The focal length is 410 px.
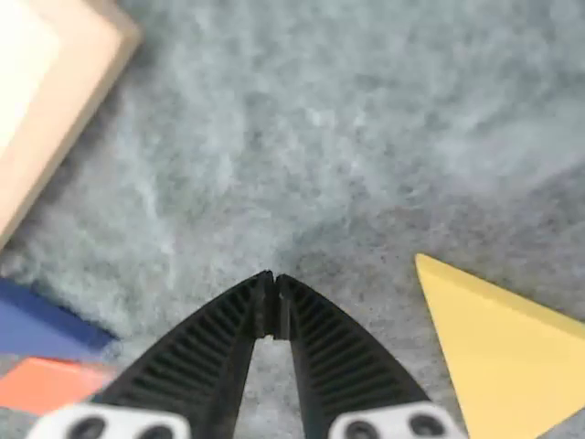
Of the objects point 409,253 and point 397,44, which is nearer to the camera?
point 397,44

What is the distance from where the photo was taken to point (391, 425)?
0.240ft

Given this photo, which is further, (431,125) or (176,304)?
(176,304)

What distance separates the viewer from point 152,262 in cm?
13.1

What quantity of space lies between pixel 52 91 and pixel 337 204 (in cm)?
7.5

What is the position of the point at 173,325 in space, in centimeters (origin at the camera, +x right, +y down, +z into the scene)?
(-4.0, 3.9, 14.6)

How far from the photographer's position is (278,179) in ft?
0.36

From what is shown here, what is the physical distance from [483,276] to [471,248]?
0.036 feet

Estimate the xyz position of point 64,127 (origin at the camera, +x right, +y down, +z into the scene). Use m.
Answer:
(-0.055, -0.021, 0.103)

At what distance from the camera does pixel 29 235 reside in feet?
0.43

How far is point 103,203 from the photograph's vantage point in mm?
121

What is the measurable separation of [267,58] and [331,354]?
0.223 ft

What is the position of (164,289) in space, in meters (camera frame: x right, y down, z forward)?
(-0.041, 0.025, 0.137)

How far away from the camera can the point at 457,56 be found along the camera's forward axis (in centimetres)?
8.8

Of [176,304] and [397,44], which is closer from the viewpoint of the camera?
[397,44]

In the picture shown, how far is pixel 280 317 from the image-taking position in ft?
0.38

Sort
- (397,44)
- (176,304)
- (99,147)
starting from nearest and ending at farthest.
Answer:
1. (397,44)
2. (99,147)
3. (176,304)

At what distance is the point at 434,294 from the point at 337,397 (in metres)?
0.05

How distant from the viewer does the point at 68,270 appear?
138mm

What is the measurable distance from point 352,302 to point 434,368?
0.04 metres

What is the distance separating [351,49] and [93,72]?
57 millimetres

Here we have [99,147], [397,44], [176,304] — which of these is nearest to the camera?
[397,44]

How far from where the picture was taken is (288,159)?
10.6 cm
